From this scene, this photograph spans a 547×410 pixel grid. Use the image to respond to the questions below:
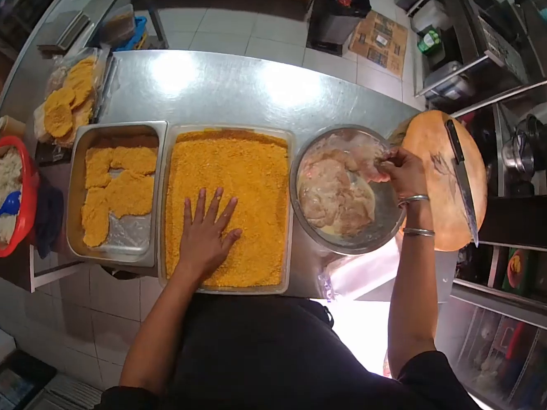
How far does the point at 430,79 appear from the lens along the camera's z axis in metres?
1.774

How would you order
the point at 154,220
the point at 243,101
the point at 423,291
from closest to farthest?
1. the point at 423,291
2. the point at 154,220
3. the point at 243,101

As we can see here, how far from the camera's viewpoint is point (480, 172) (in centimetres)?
60.9

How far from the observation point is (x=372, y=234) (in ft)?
1.859

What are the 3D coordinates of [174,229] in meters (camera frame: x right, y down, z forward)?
(-0.223, 0.052, 0.537)

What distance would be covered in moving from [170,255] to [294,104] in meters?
0.474

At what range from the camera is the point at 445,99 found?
189.7 cm

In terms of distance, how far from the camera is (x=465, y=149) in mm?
596

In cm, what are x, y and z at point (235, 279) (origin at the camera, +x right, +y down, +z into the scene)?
(-8.8, 16.7, 55.0)

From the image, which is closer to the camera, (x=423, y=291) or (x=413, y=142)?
(x=423, y=291)

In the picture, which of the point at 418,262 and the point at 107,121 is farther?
the point at 107,121

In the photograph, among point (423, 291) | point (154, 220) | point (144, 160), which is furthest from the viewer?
point (144, 160)

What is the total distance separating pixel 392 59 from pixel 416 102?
494 millimetres

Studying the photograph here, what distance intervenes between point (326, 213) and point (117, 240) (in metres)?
0.522

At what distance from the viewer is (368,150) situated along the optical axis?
1.663 ft

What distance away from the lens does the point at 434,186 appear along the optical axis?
22.72 inches

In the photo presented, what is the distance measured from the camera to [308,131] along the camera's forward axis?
61.2 cm

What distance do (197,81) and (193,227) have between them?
0.379 meters

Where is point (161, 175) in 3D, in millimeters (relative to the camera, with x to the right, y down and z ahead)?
(-238, -66, 501)

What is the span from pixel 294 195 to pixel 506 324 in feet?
4.233

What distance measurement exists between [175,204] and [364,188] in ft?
1.523

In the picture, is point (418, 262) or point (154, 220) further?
point (154, 220)

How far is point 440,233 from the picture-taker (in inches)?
22.35
